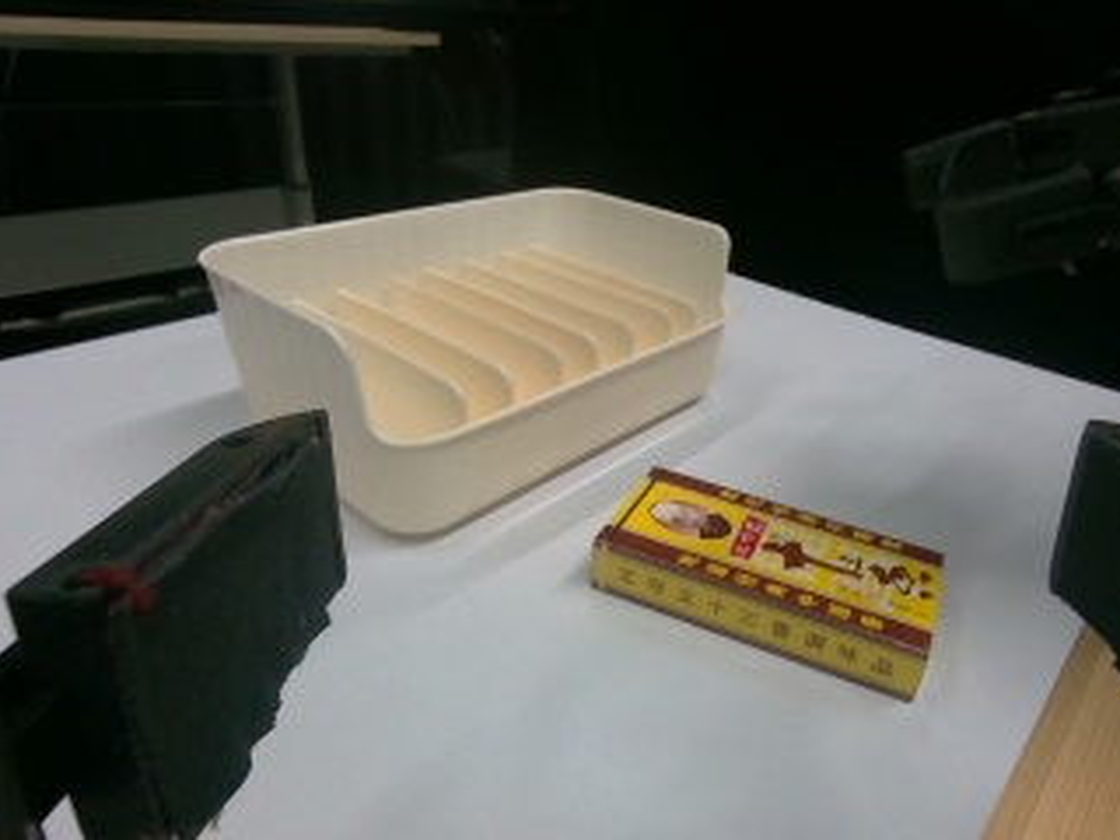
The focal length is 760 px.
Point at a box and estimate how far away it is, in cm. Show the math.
Location: (768, 579)
Endpoints: (611, 522), (936, 631)
Size in the image = √((936 - 611)² + (631 - 522)²) = 343 px
Physical size ≈ 11.8 cm
Distance from the camera = focal length × physical size / size in the image = 760 × 11.8 / 343 = 26.1 cm
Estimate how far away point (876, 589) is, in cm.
26.6
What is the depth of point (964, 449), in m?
0.411
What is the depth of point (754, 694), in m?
0.251
